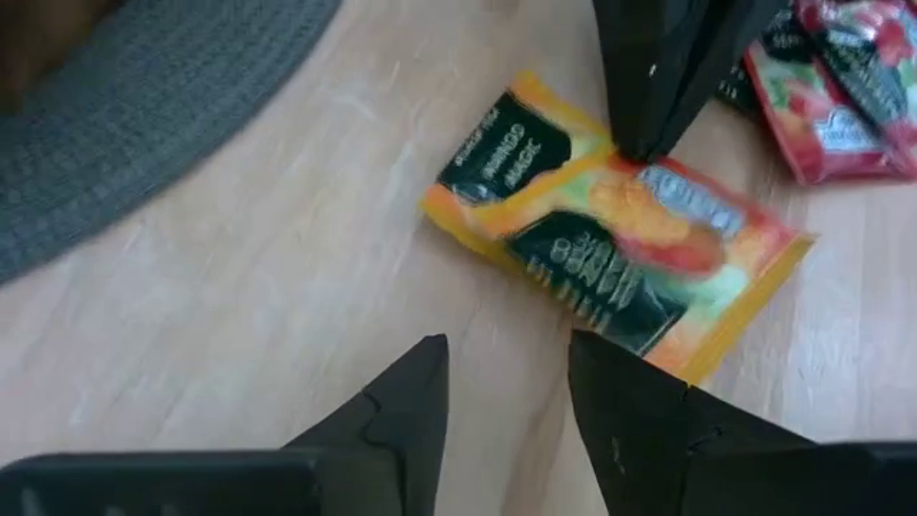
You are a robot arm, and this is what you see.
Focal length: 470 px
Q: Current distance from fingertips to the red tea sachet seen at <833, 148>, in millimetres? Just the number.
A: 140
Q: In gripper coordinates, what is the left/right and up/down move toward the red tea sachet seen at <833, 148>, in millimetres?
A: right 117 and up 39
